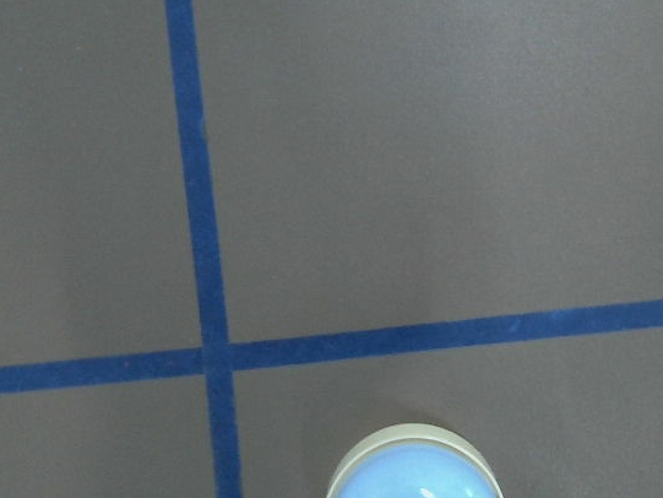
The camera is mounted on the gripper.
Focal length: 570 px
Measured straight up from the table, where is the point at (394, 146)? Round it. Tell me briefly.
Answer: It's 0 cm up.
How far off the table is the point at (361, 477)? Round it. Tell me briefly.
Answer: It's 2 cm up.
